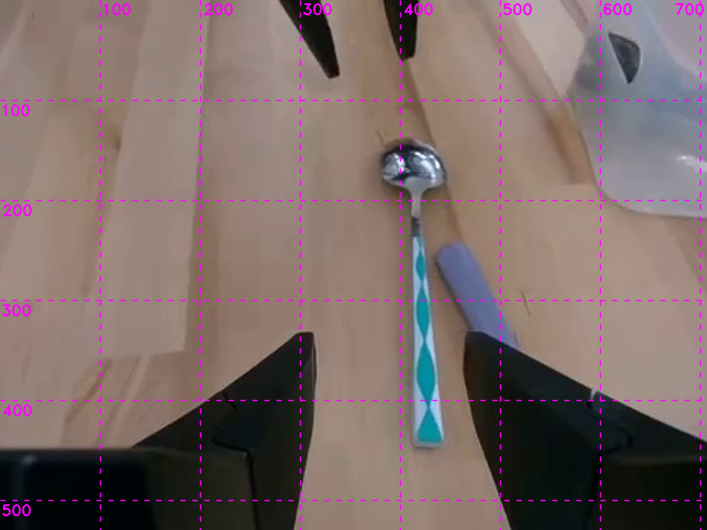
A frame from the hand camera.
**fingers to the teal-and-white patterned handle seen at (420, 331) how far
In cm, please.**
10.7

